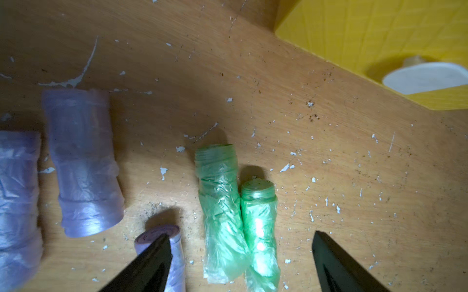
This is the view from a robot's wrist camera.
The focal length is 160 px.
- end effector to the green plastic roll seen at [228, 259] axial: 2.8 cm
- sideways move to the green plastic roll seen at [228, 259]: left: 1.1 cm
